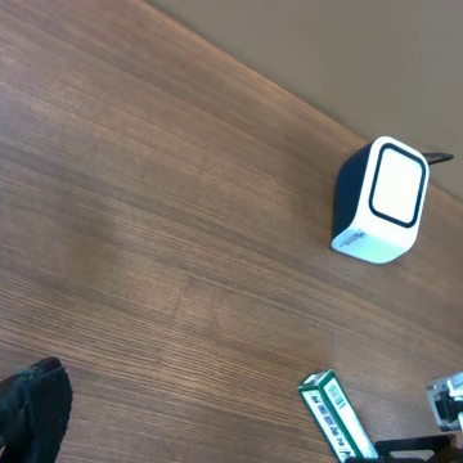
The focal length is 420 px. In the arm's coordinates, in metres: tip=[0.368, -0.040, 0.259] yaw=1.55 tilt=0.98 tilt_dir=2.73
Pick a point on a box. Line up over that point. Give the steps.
Box: at (322, 391)
Spot straight below the gripper: (94, 404)
Offset right in the picture ≈ 0.191 m
Offset up in the picture ≈ 0.016 m
Picture right, in the arm's axes = (cos(yaw), sin(yaw)) = (cos(1.55), sin(1.55)) = (0.021, 1.000)
Picture up, in the arm's axes = (-sin(yaw), cos(yaw)) = (-1.000, 0.021)
Move = offset right * picture right + offset up * picture up = 0.191 * (0.021, 1.000) + 0.016 * (-1.000, 0.021) = (-0.012, 0.191) m
Target = tip + move = (0.368, -0.040) + (-0.012, 0.191) = (0.356, 0.151) m
Distance to move = sqrt((-0.012)^2 + 0.191^2) = 0.191 m
Already lined up (within 0.02 m)? 0.191 >= 0.02, so no
